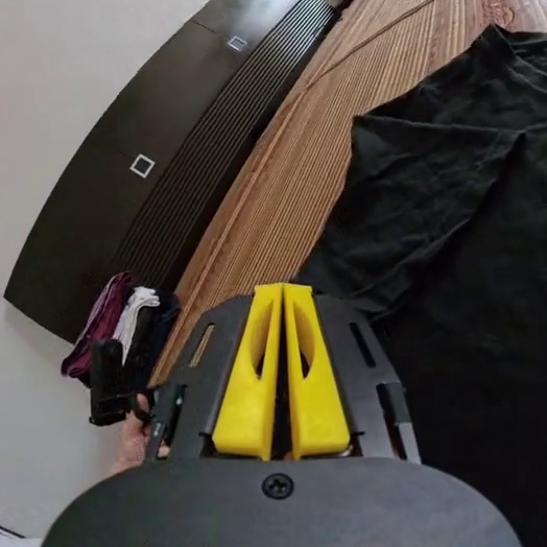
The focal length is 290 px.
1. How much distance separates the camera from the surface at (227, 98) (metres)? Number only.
1.246
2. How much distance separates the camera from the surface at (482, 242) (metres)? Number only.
0.190
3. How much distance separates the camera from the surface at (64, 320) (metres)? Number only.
1.098
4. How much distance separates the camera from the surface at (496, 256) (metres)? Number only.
0.177
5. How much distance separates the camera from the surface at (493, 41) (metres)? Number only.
0.209
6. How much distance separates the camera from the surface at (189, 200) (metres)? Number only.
1.242
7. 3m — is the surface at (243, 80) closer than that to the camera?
yes
